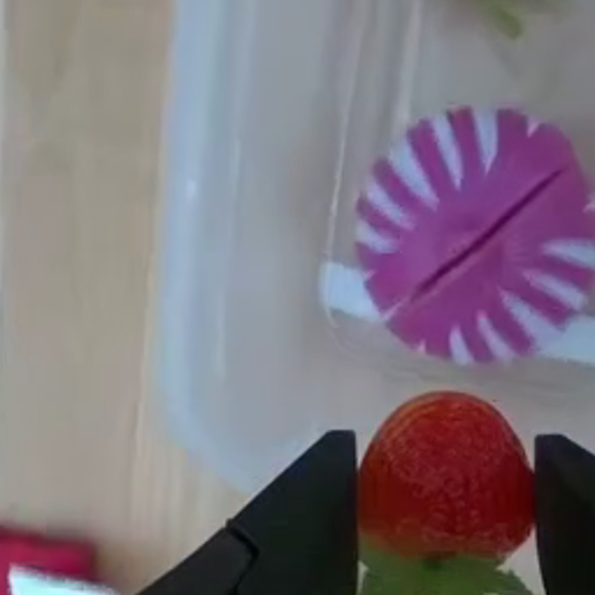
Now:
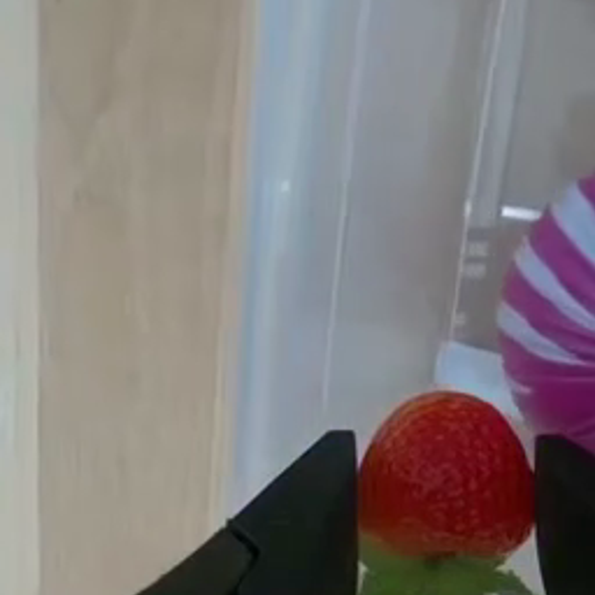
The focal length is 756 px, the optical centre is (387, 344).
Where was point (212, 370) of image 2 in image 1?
[144, 291]
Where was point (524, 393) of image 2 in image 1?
[367, 279]
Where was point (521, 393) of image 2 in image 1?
[366, 280]
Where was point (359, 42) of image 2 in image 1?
[259, 35]
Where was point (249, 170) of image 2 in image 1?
[175, 131]
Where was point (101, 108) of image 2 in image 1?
[55, 80]
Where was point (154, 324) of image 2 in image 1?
[96, 255]
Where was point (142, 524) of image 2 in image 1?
[84, 423]
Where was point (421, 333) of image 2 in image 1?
[307, 258]
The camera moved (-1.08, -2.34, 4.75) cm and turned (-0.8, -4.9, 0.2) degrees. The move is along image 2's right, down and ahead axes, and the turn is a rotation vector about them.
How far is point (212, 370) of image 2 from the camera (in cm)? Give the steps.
In image 1: (144, 291)
Lens distortion: small
Corrected for the turn = (144, 291) rotated by (0.8, 4.9, -0.2) degrees = (213, 282)
Disparity in y = 282 − 370 = -88 px
Pixels from centre = 282 − 344 = -62 px
Depth = (focal length × move down − pixels from centre × move ahead) ÷ disparity = (756 × (-2.34) − (-62) × 4.75) ÷ (-88) = (-1769.04 − (-294.5)) ÷ (-88) = -1474.54 ÷ (-88) = 16.8 cm
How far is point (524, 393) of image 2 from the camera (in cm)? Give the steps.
In image 1: (367, 279)
Lens distortion: small
Corrected for the turn = (367, 279) rotated by (0.8, 4.9, -0.2) degrees = (431, 268)
Disparity in y = 268 − 393 = -125 px
Pixels from centre = 268 − 344 = -76 px
Depth = (focal length × move down − pixels from centre × move ahead) ÷ disparity = (756 × (-2.34) − (-76) × 4.75) ÷ (-125) = (-1769.04 − (-361)) ÷ (-125) = -1408.04 ÷ (-125) = 11.3 cm
